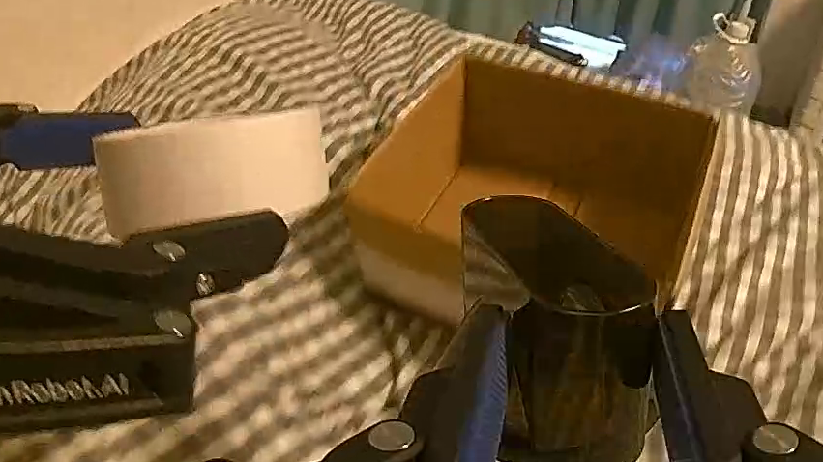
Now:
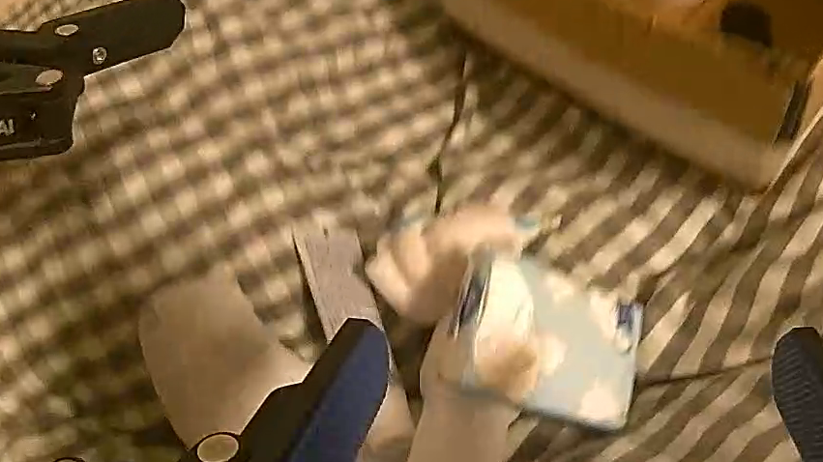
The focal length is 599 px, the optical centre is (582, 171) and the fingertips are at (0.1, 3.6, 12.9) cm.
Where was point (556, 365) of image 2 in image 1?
out of view
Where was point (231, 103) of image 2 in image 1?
[227, 366]
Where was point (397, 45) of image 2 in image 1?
[333, 308]
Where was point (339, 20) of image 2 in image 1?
[287, 290]
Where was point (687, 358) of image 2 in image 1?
out of view
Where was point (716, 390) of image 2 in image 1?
out of view
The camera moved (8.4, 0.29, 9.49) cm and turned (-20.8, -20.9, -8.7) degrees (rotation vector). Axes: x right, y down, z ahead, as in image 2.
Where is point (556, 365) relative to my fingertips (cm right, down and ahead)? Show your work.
In image 1: out of view, so can't triangulate
Depth ≈ 20.2 cm
Right of the camera ≈ -0.9 cm
Down from the camera ≈ 6.8 cm
From the fingertips = (right, down, depth) − fingertips = (-0.9, 6.8, 20.2) − (0.1, 3.6, 12.9) = (-1.0, 3.2, 7.3) cm
Between the fingers? no
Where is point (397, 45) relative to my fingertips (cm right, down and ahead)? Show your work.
In image 1: (333, 308)
Lens distortion: too large to triangulate
Depth ≈ 33.7 cm
Right of the camera ≈ -10.9 cm
Down from the camera ≈ -7.4 cm
From the fingertips = (right, down, depth) − fingertips = (-10.9, -7.4, 33.7) − (0.1, 3.6, 12.9) = (-11.0, -11.0, 20.8) cm
Between the fingers? no
